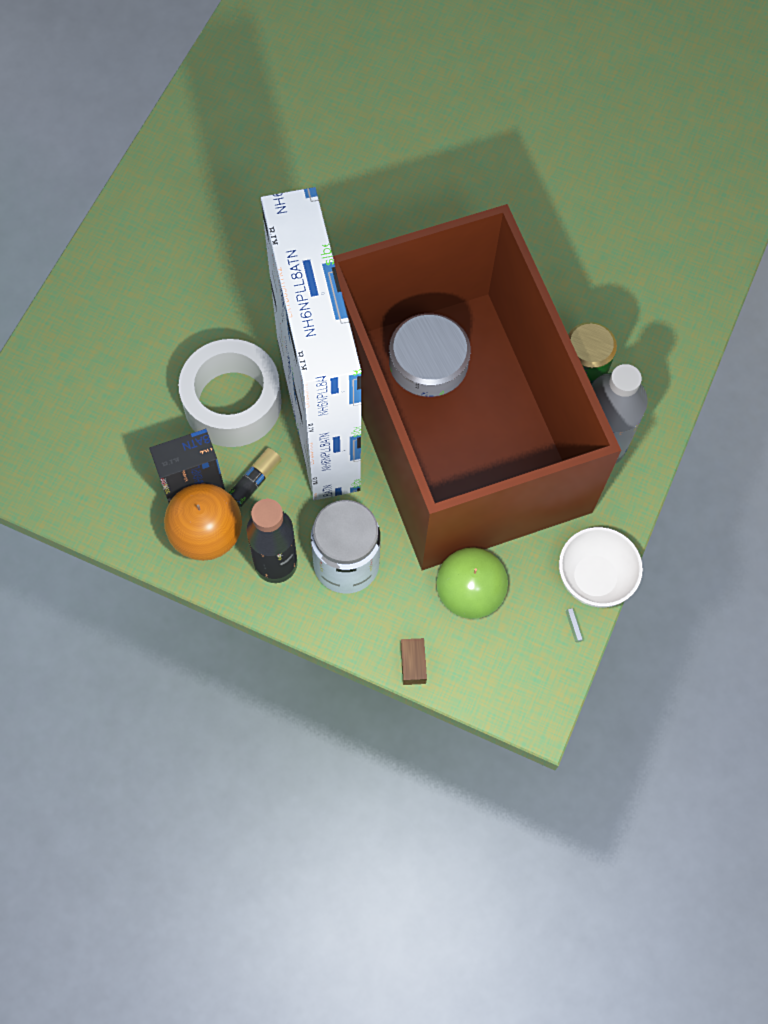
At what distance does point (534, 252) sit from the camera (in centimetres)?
156.7

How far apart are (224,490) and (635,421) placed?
43.5cm

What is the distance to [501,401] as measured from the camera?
1492 millimetres

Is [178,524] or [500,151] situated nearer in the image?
[178,524]

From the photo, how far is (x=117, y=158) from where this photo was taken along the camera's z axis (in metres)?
2.626

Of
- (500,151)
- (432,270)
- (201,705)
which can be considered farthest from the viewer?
(201,705)

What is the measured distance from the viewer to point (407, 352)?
1.379 m

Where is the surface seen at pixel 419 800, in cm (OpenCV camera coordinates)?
(5.9, 47.6, 218.2)

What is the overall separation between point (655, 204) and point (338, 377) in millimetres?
604

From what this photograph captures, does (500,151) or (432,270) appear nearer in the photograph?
(432,270)

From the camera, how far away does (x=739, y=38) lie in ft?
5.535

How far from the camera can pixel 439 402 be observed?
149.0 centimetres

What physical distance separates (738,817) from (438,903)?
20.33 inches

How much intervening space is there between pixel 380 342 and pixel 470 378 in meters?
0.112

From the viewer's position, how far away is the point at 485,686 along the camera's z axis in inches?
54.19

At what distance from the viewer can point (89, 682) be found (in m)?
2.243

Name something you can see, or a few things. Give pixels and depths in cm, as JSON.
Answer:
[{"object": "box", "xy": [314, 342], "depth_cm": 119.5}]

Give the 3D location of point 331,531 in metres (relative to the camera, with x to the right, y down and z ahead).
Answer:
(-0.053, 0.020, 1.323)
